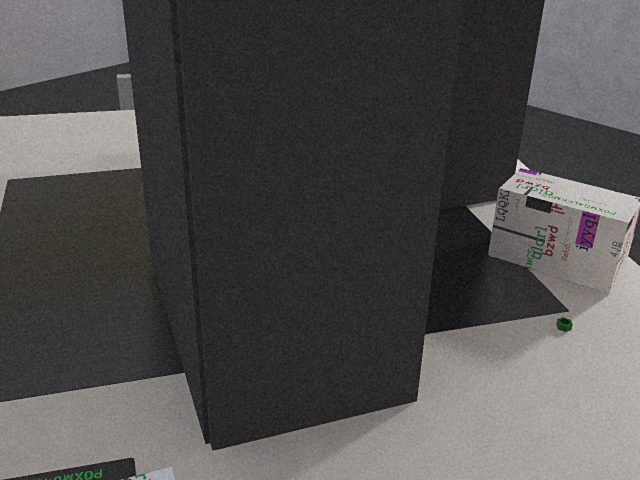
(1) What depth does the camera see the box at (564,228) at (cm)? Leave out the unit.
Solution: 71.8
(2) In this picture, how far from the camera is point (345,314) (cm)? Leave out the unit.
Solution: 50.8
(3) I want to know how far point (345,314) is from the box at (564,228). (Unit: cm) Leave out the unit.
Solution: 31.7
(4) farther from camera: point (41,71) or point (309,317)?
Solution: point (41,71)
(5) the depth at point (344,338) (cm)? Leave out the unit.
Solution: 51.8
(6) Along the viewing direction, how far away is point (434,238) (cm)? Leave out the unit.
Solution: 50.2
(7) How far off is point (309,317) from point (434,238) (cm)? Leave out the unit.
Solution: 10.4
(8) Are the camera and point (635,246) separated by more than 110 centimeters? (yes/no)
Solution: Yes
